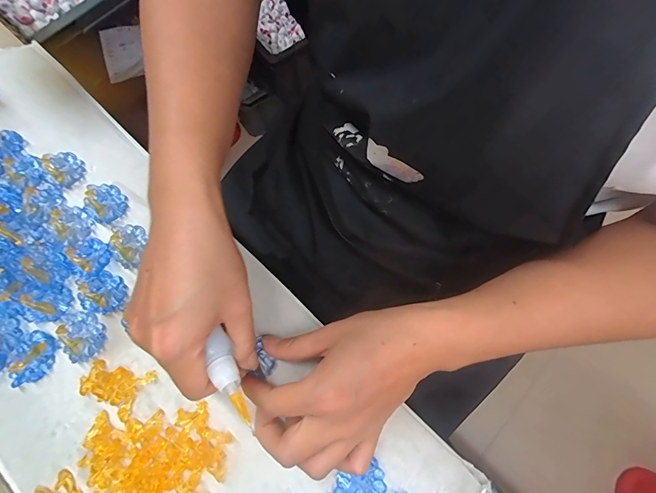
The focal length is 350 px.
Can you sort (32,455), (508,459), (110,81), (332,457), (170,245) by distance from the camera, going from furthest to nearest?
(508,459), (110,81), (32,455), (332,457), (170,245)

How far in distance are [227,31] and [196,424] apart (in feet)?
0.854

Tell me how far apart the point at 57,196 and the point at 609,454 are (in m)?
1.287

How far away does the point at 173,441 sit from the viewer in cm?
23.1

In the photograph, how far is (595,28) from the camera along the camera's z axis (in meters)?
0.133

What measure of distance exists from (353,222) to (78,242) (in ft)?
0.731

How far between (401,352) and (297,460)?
3.46 inches

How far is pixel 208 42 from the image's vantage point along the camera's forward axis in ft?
0.697

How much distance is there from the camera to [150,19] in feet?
0.699

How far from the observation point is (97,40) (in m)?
0.548

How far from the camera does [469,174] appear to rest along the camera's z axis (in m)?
0.201

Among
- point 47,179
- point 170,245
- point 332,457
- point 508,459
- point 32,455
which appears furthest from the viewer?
point 508,459

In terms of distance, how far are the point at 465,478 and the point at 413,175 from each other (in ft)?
0.637

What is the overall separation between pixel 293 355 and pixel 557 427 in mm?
1135

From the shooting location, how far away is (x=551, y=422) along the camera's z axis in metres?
1.023

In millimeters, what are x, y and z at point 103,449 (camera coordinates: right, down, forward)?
(-149, 135, 230)

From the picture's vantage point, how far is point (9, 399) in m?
0.243

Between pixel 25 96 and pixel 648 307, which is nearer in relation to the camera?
pixel 648 307

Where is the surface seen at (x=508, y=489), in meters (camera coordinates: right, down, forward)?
(0.486, 0.653, 0.936)

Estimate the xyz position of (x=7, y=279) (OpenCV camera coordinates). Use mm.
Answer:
(-234, 24, 252)

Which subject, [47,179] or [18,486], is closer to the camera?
[18,486]

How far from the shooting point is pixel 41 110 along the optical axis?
0.325 meters

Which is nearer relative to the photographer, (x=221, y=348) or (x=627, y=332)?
(x=221, y=348)
